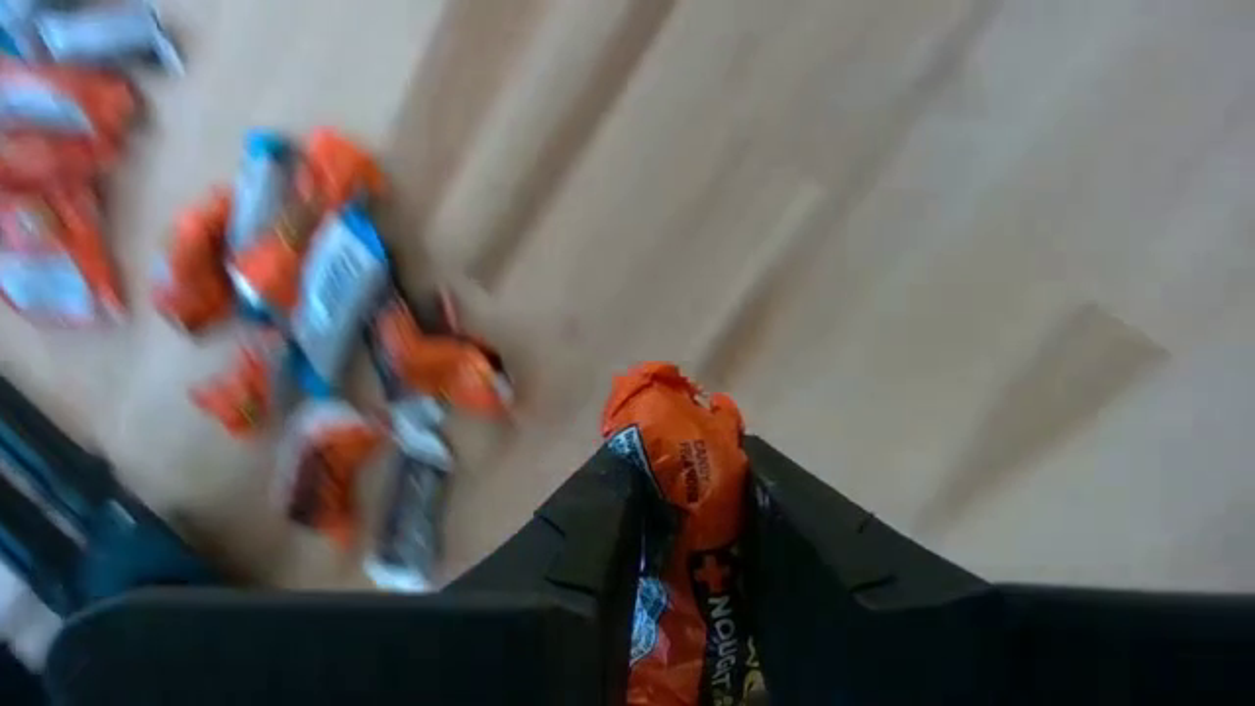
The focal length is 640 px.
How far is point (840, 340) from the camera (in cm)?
24.3
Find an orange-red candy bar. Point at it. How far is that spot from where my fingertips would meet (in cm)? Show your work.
Where the fingertips would meet: at (691, 469), depth ≈ 11.0 cm
Orange-red candy bar: at (193, 297), depth ≈ 29.4 cm
Forward = object depth − fingertip depth = 29.4 − 11.0 = 18.4 cm
Right of the fingertips ≈ -21.5 cm
Down from the fingertips ≈ -4.8 cm
Distance = √(forward² + right² + down²) = √(18.4² + (-21.5)² + (-4.8)²) = 28.7 cm
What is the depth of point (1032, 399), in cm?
22.8
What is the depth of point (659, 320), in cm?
26.0
